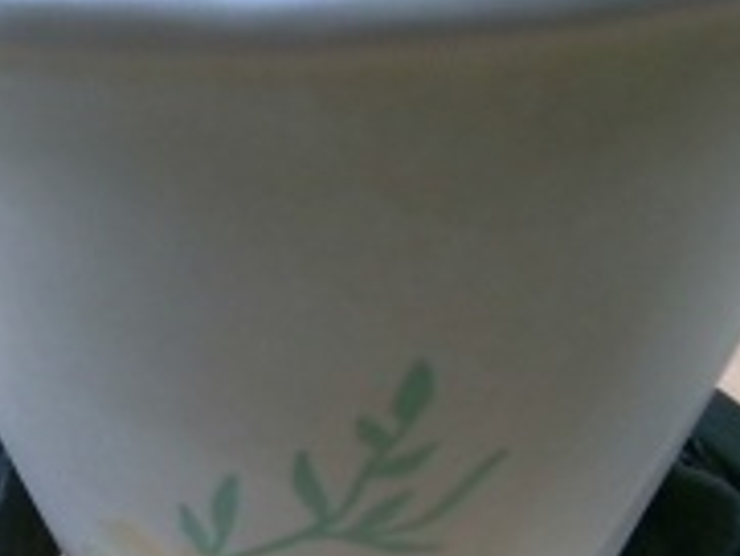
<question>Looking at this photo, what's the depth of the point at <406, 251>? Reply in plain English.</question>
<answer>The point at <406, 251> is at a depth of 1.6 inches.</answer>
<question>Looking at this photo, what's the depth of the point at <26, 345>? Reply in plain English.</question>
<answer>The point at <26, 345> is at a depth of 1.9 inches.</answer>
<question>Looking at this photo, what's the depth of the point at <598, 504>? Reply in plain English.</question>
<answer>The point at <598, 504> is at a depth of 2.4 inches.</answer>
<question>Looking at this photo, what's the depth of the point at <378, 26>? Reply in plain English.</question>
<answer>The point at <378, 26> is at a depth of 1.3 inches.</answer>
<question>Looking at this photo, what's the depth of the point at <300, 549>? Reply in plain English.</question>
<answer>The point at <300, 549> is at a depth of 2.2 inches.</answer>
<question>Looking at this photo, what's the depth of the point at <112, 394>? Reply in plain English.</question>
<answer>The point at <112, 394> is at a depth of 1.9 inches.</answer>
